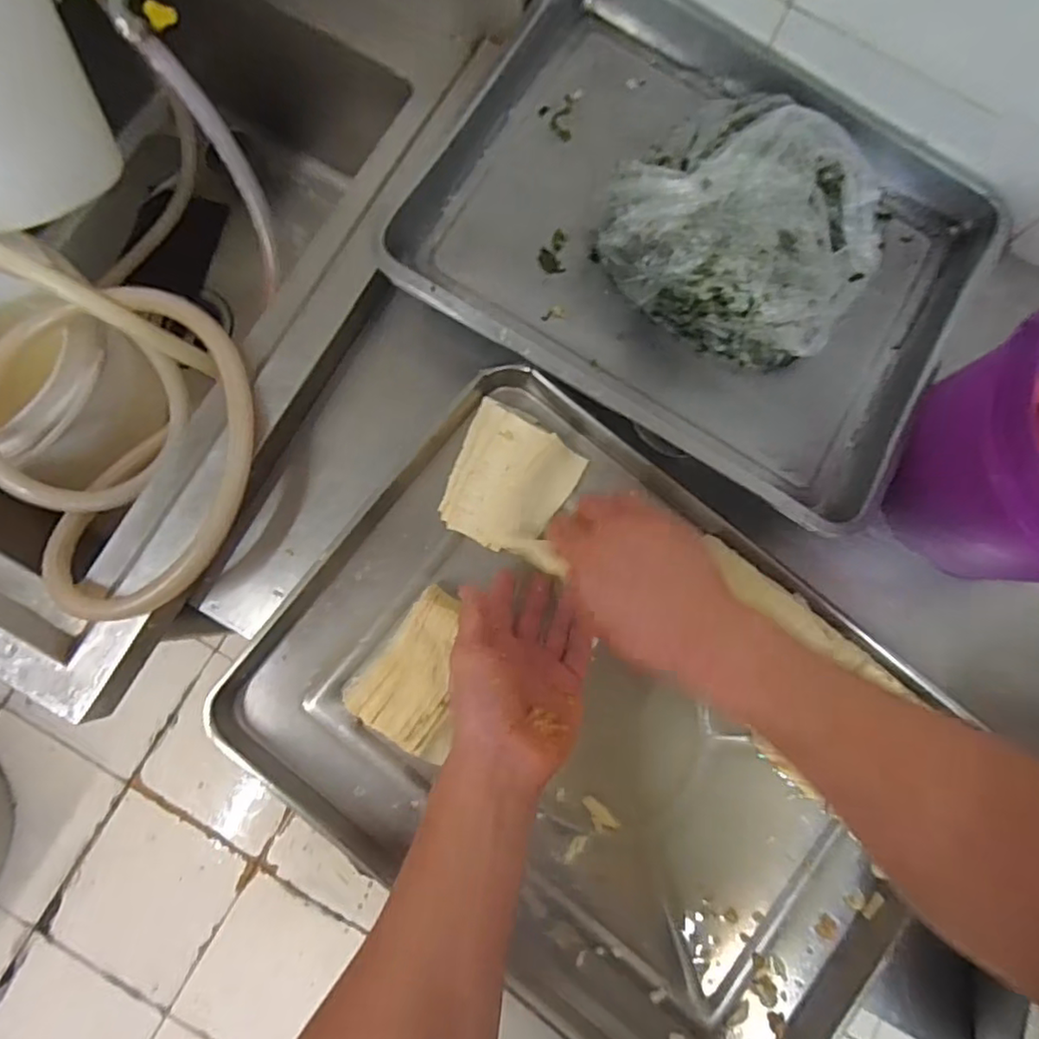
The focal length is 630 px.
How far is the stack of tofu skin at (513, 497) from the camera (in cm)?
57.0
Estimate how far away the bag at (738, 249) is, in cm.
54.6
